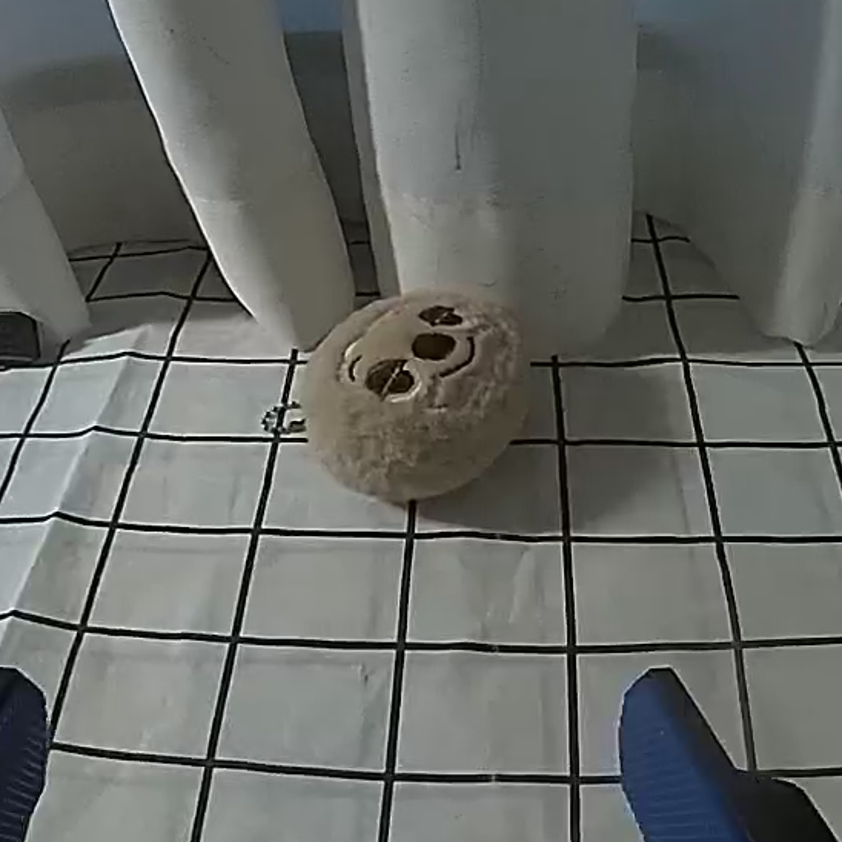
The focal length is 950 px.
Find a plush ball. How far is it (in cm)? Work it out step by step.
Location: (418, 389)
Opposite edges: (305, 414), (527, 374)
Size in the image = sqrt((527 - 305)^2 + (414 - 374)^2) = 226 px
Actual size: about 6.8 cm
Depth = focal length * actual size / size in the image = 950 * 6.8 / 226 = 28.6 cm
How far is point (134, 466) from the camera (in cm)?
31.9
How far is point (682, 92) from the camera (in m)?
0.331
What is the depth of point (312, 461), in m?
0.312
